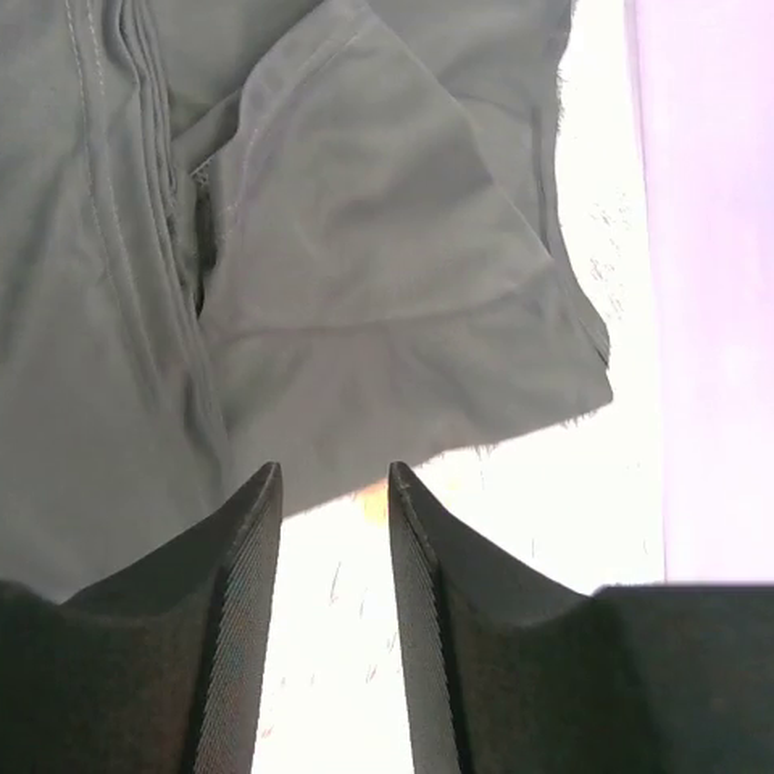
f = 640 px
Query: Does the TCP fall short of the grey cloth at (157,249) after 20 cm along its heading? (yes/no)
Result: No.
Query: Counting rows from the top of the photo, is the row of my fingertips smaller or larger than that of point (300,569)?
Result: Smaller.
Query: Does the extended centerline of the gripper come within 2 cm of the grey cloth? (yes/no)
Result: No.
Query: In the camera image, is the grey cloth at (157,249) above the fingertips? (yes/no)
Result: Yes.
